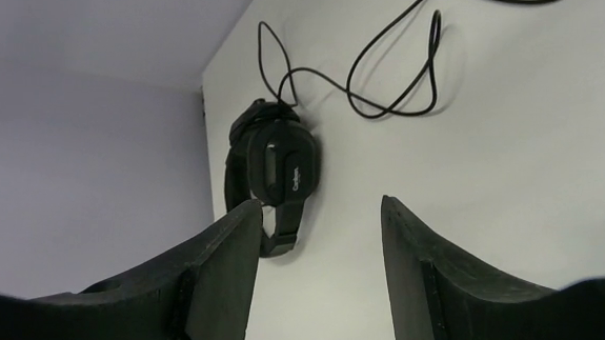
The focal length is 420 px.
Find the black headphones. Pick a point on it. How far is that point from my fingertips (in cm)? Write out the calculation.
Where the fingertips would meet: at (320, 209), depth ≈ 14.9 cm
Black headphones: at (273, 170), depth ≈ 40.3 cm
Forward = object depth - fingertip depth = 40.3 - 14.9 = 25.4 cm
Right of the fingertips ≈ -5.5 cm
Down from the fingertips ≈ -0.5 cm
Total distance = sqrt(forward^2 + right^2 + down^2) = sqrt(25.4^2 + (-5.5)^2 + (-0.5)^2) = 26.0 cm
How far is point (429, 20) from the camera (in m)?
0.34
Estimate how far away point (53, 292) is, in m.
0.56
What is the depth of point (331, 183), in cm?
42.4
